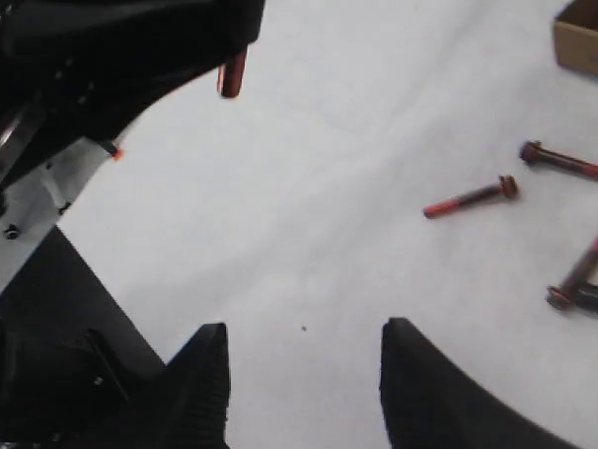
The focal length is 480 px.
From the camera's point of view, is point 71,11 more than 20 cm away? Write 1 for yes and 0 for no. 0
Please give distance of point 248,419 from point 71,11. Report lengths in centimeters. I'd say 37.4 cm.
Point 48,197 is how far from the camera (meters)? About 2.374 m from the camera.
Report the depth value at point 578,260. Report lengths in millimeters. 346 mm from the camera.
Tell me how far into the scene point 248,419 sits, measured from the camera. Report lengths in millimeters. The camera is 434 mm from point 248,419.
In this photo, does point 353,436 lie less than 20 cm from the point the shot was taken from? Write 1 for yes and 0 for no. 0
